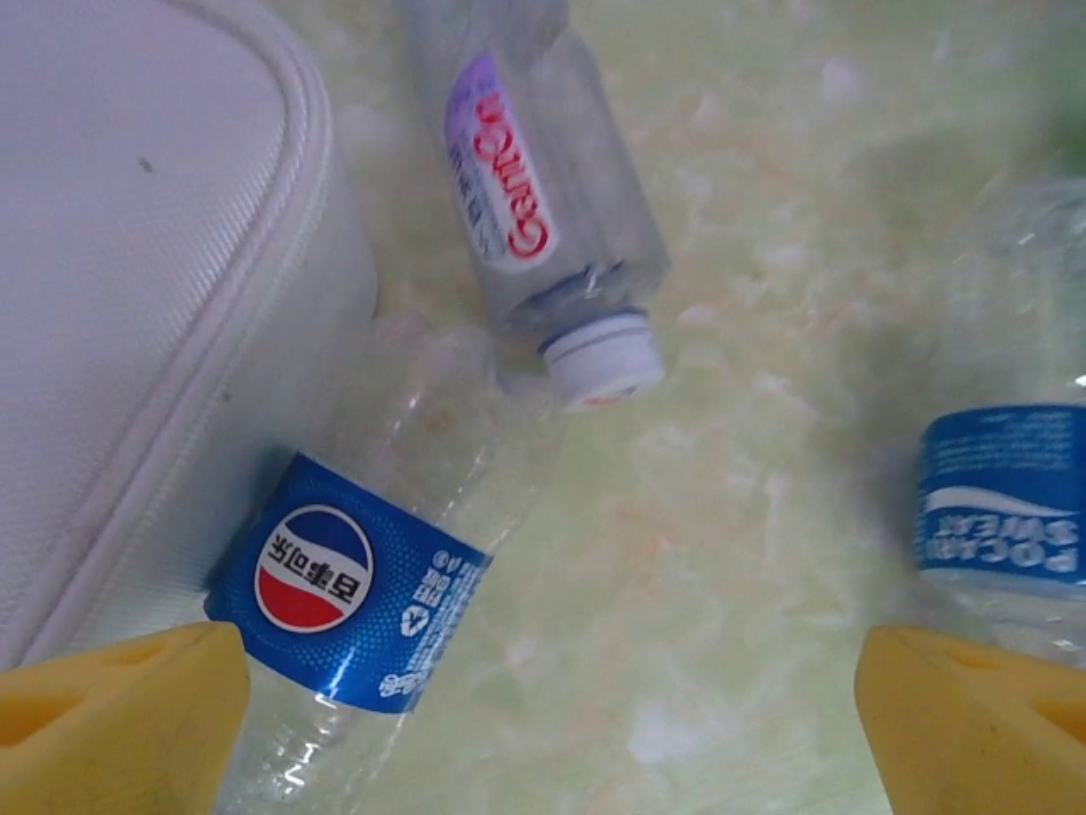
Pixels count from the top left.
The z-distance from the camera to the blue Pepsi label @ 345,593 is 14.1 cm.
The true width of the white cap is 3.0 cm.
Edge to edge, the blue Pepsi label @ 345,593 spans 5.2 cm.
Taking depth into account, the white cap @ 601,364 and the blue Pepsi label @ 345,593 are 8.5 cm apart.
